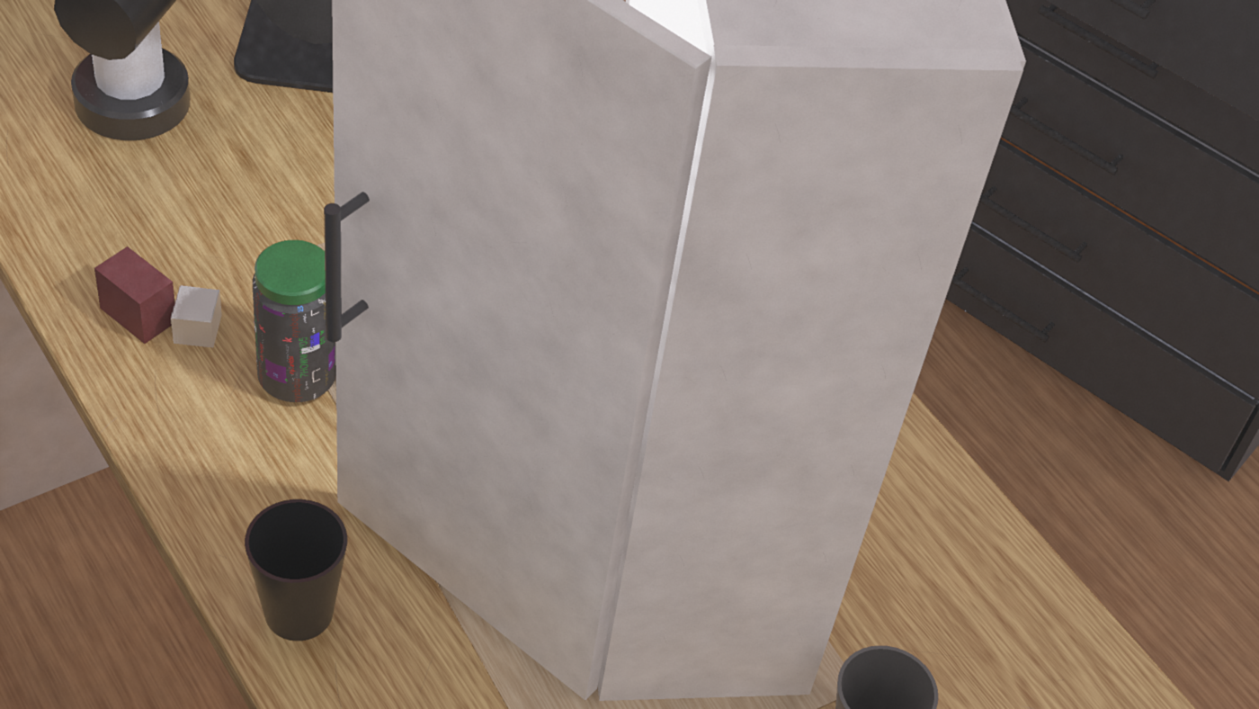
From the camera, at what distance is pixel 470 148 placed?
3.901ft

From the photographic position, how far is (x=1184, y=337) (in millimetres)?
2631

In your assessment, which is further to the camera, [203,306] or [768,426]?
[203,306]

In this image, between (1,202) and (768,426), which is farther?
(1,202)

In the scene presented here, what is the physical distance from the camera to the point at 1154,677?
157.4cm

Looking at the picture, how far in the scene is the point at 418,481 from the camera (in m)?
1.479

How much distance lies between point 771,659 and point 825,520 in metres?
0.179

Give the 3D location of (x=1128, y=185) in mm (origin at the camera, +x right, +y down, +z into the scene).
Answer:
(646, -218, 2549)

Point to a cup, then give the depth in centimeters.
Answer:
[297, 554], 151.6 centimeters

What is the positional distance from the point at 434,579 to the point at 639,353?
43.4 cm

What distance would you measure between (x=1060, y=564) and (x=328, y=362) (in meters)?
0.631

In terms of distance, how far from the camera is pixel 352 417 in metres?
1.491

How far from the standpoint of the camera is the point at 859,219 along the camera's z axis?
1116 millimetres

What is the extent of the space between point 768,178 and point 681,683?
21.20 inches

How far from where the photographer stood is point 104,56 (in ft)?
5.798

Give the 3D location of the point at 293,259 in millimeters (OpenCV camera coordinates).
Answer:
(-269, -76, 1575)

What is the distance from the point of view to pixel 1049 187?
103.91 inches

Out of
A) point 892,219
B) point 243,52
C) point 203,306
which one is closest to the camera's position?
point 892,219
